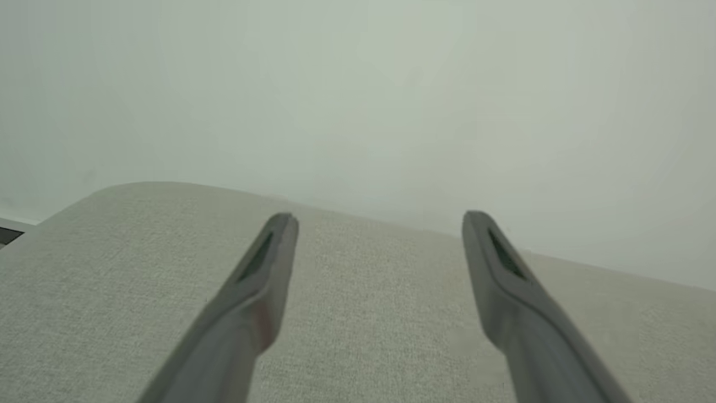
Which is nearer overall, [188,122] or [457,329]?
[457,329]

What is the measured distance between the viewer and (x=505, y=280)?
8.0 centimetres

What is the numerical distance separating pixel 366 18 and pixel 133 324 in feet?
1.751

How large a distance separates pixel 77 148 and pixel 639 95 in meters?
0.974

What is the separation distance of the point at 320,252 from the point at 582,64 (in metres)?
0.536

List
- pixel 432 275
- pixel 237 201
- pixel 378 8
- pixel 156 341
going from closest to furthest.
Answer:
pixel 156 341 → pixel 432 275 → pixel 237 201 → pixel 378 8

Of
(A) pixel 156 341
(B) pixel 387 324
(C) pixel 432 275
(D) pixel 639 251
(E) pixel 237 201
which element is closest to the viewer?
(A) pixel 156 341

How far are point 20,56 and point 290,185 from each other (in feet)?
1.639

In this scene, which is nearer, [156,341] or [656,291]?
[156,341]

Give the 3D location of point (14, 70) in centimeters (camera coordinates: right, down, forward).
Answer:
(-58.3, -22.3, 69.3)

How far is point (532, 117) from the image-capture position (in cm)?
67.3

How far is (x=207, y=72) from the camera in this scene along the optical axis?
26.55 inches

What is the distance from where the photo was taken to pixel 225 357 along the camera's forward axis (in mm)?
68

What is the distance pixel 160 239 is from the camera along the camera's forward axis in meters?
0.365

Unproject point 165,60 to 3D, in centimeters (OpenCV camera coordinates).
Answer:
(-31.3, -23.1, 67.1)

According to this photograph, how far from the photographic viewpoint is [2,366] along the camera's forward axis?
236 mm

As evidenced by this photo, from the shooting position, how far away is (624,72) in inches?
25.05

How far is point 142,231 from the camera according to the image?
376 mm

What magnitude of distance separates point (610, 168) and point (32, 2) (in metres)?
1.001

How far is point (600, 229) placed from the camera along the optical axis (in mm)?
749

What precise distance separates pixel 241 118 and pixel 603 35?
0.597 m

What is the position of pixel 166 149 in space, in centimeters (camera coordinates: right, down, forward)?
(-33.6, -9.2, 73.4)

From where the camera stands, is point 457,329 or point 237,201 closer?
point 457,329
